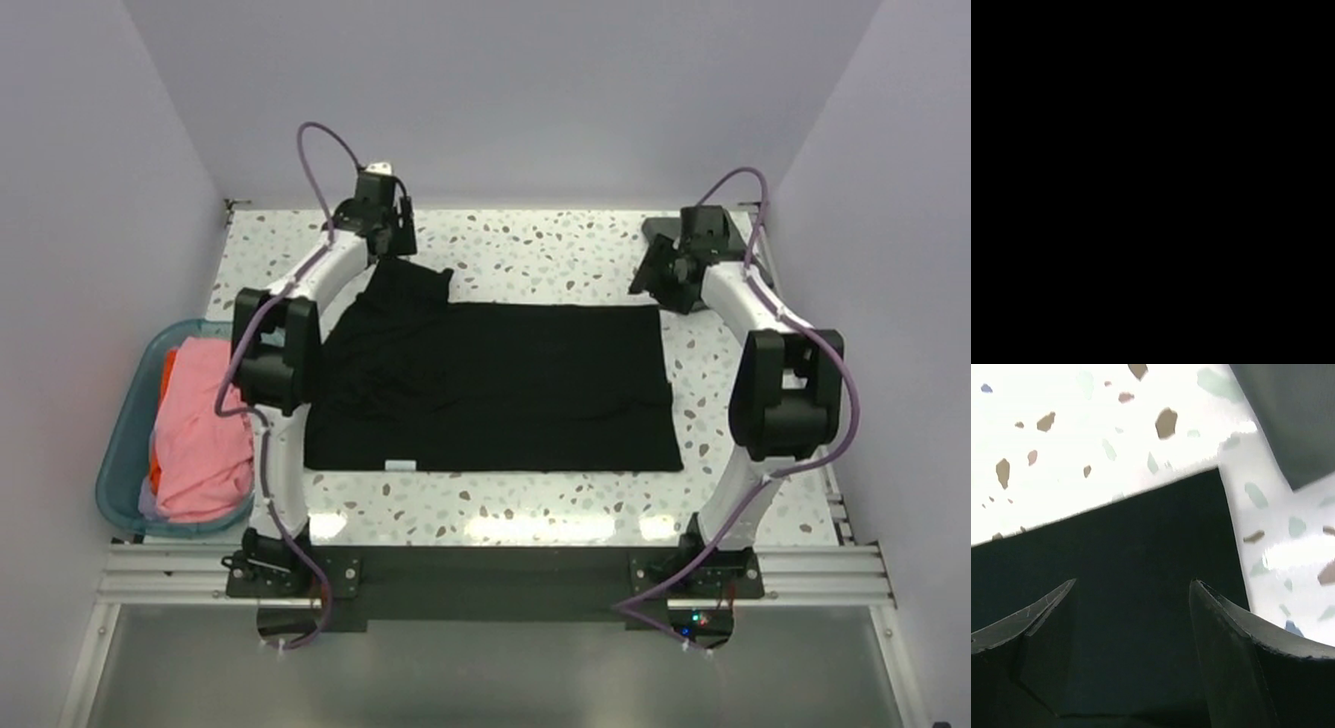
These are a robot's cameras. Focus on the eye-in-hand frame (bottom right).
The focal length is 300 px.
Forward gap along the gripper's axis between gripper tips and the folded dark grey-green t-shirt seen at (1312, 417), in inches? 2.7 in from the fingertips.
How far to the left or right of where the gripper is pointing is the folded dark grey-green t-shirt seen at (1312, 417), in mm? Roughly 92 mm right for the folded dark grey-green t-shirt seen at (1312, 417).
